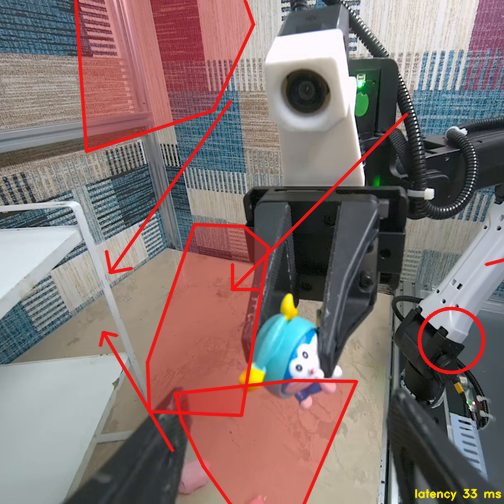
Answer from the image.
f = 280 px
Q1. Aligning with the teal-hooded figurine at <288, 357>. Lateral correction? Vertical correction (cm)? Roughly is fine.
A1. left: 0, up: 1

